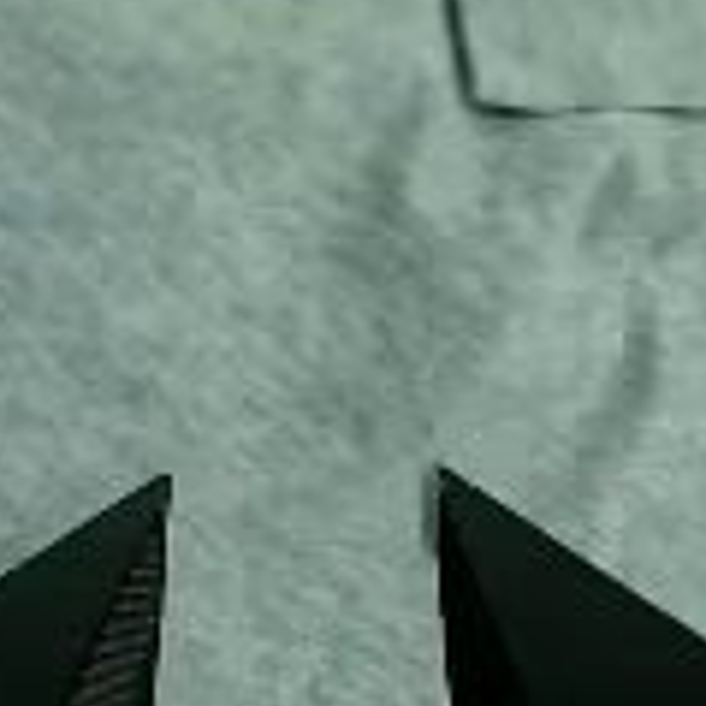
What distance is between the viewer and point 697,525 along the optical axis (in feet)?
1.323

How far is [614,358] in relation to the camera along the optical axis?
381mm

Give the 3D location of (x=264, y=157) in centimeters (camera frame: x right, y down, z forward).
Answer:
(-2.0, -4.5, 32.6)

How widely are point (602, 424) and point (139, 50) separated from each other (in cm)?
16.0

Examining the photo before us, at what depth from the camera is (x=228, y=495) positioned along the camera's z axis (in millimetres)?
337

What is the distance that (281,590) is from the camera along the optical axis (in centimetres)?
34.8

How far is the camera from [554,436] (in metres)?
0.377

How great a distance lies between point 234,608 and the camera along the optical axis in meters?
0.343

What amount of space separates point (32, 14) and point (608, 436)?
187mm

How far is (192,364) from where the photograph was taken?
1.073 ft

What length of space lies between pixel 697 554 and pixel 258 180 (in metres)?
0.172

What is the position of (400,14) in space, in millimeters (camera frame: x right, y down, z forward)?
(11, -80, 336)

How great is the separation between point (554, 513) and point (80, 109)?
0.165m

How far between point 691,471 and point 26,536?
7.33 inches

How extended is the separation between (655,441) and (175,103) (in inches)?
6.49

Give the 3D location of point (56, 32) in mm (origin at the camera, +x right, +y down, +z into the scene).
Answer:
(-63, -68, 299)

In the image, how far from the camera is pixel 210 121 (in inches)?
12.53

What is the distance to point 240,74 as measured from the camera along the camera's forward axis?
320 mm
